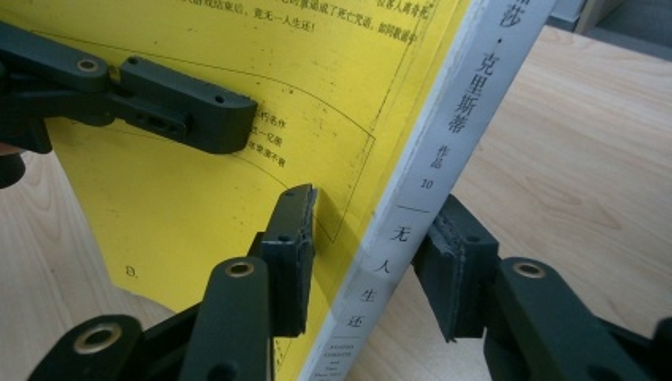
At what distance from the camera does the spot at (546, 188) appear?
0.238 metres
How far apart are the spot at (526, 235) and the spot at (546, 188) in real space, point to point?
0.043 metres
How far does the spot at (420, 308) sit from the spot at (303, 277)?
0.150 metres
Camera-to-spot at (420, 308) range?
0.201 metres
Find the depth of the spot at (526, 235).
0.219 metres
